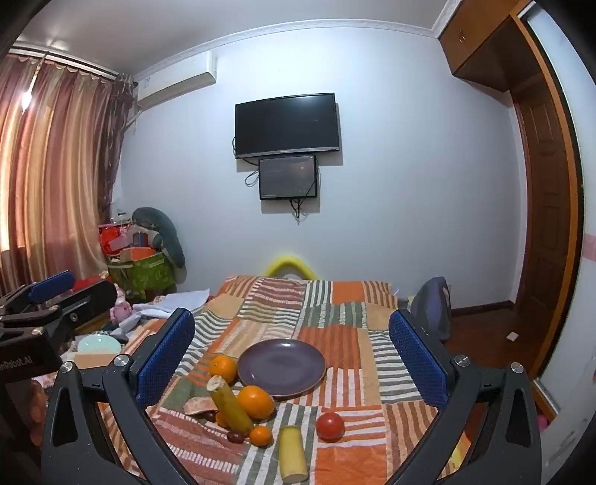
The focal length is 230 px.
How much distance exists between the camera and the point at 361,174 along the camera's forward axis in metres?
1.474

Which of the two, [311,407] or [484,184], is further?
[484,184]

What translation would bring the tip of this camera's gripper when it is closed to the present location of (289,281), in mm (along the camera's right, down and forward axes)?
(-10, 103, 799)

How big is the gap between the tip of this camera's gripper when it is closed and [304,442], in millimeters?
317

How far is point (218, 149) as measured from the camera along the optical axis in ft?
5.272

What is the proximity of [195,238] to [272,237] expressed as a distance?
649mm

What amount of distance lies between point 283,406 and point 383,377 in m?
0.219

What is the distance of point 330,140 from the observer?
140.4cm

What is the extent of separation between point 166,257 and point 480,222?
8.430 ft

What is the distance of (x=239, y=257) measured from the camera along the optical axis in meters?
1.733

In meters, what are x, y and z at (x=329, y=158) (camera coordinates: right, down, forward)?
(0.264, -0.610, 1.490)

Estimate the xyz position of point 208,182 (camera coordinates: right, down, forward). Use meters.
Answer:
(-0.645, -0.502, 1.666)

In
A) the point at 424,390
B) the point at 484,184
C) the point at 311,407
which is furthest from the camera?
the point at 484,184

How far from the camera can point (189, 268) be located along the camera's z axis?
1826mm

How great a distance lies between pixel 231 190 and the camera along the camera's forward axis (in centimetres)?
164.9

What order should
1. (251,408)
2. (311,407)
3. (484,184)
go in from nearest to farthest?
(251,408) → (311,407) → (484,184)

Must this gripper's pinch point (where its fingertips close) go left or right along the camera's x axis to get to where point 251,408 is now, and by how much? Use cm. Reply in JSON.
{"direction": "left", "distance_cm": 6.7}

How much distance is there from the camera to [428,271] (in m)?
1.514

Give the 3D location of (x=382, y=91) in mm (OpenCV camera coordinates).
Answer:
(671, -1150, 1320)

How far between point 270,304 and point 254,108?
1376mm

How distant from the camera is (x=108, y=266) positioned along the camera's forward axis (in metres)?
1.428

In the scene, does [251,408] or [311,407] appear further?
[311,407]

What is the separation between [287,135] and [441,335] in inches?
67.42

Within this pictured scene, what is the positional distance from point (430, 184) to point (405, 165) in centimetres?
23.5

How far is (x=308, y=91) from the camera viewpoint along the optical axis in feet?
4.647

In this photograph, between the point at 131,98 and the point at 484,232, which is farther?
the point at 131,98

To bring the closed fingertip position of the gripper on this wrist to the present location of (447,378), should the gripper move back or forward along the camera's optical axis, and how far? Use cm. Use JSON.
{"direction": "back", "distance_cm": 7.1}
